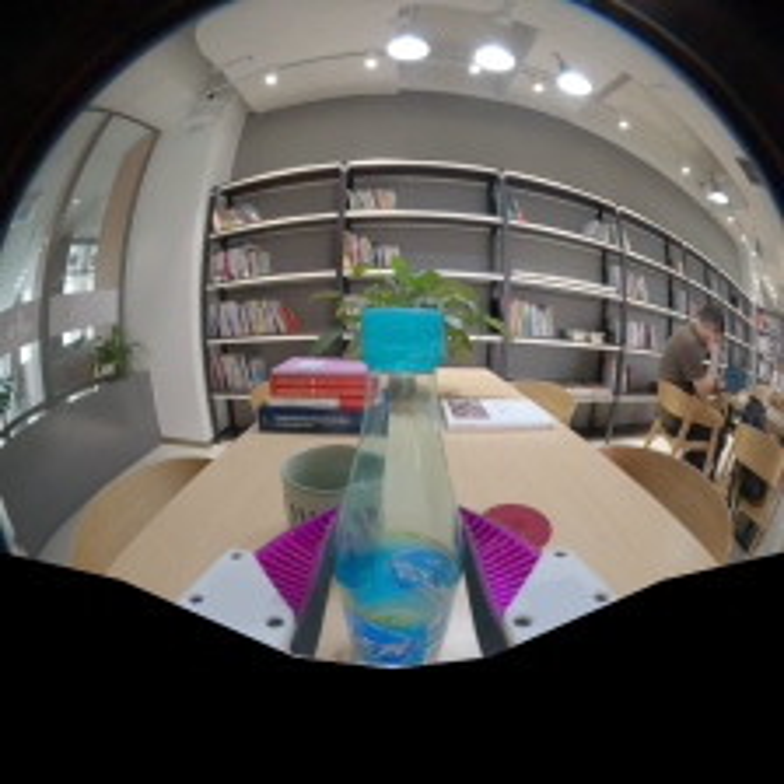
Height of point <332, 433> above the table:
0.00 m
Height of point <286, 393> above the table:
0.07 m
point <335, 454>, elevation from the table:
0.08 m
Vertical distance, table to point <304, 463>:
0.08 m
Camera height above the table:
0.23 m
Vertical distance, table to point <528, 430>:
0.00 m
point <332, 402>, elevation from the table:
0.06 m
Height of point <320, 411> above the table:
0.04 m
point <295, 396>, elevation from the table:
0.07 m
